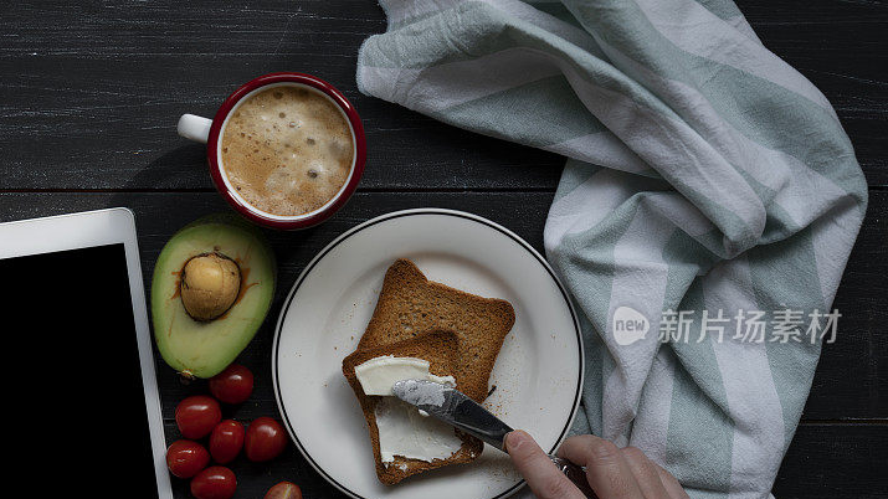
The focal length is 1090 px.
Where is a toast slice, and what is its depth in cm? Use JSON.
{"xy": [439, 365], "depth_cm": 62.1}
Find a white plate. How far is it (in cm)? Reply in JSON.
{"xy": [347, 315], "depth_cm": 63.0}
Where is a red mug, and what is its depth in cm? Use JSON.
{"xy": [215, 147], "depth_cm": 56.9}
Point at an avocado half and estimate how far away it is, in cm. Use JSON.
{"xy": [210, 293], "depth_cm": 57.8}
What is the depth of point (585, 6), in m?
0.593
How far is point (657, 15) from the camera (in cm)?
61.3
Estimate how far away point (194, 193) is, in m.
0.636
